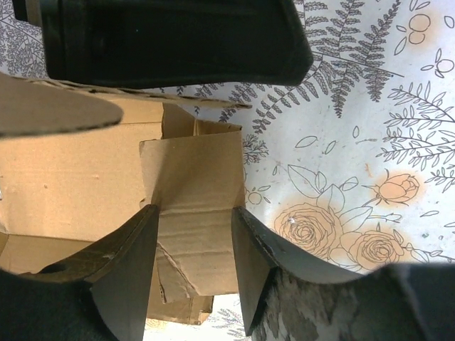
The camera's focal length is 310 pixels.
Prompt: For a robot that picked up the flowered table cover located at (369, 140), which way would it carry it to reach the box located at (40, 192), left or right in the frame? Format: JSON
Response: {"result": "left"}

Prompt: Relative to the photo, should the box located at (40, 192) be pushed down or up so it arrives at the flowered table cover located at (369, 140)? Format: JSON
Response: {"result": "up"}

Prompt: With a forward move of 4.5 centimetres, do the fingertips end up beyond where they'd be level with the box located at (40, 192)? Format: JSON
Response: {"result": false}

